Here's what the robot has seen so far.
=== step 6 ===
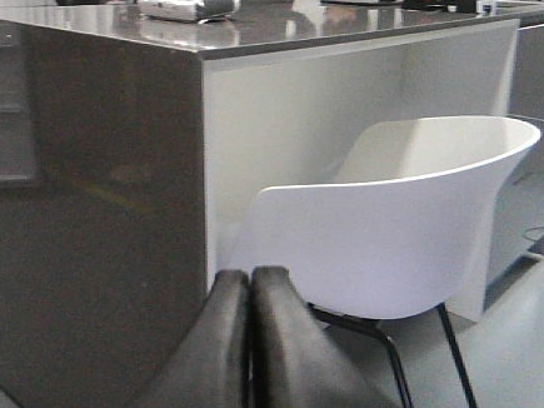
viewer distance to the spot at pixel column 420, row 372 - 171.9 centimeters.
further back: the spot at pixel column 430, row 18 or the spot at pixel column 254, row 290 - The spot at pixel column 430, row 18.
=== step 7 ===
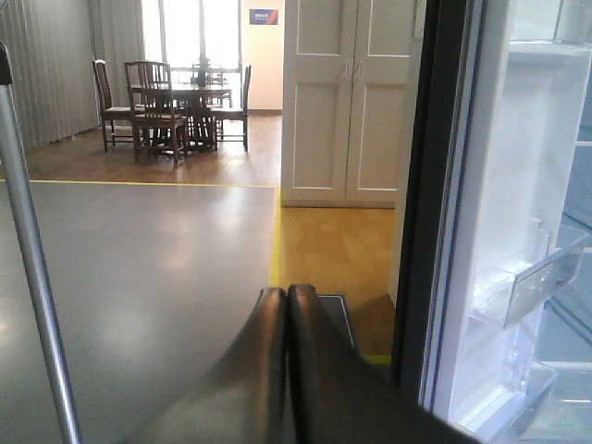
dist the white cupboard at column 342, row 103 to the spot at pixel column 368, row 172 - 55.9 centimeters.
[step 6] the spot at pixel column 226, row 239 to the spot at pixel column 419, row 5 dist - 92.9 centimeters.
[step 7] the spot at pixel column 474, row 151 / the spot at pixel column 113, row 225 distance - 283.3 centimeters.
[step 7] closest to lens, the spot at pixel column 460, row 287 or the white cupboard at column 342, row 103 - The spot at pixel column 460, row 287.
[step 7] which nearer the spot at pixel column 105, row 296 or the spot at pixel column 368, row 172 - The spot at pixel column 105, row 296.
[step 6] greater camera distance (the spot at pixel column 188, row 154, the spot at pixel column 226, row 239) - The spot at pixel column 226, row 239.
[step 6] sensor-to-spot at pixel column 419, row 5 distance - 163.9 centimeters.
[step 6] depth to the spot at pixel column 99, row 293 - 112.2 centimeters.
